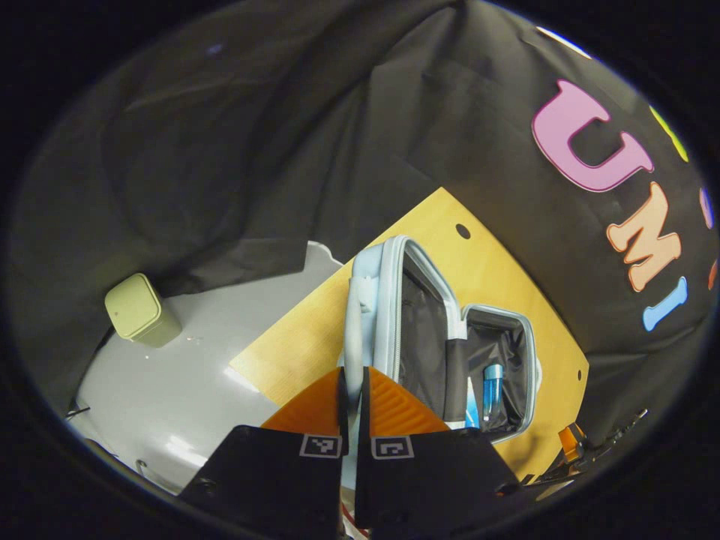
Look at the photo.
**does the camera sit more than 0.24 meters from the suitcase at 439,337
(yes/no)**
yes

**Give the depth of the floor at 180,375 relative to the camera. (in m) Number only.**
0.628

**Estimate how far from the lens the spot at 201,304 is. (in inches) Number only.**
31.8

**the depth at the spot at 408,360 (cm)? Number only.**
29.1

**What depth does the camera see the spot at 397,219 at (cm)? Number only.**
88.9

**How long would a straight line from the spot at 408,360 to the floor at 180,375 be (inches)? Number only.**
34.2

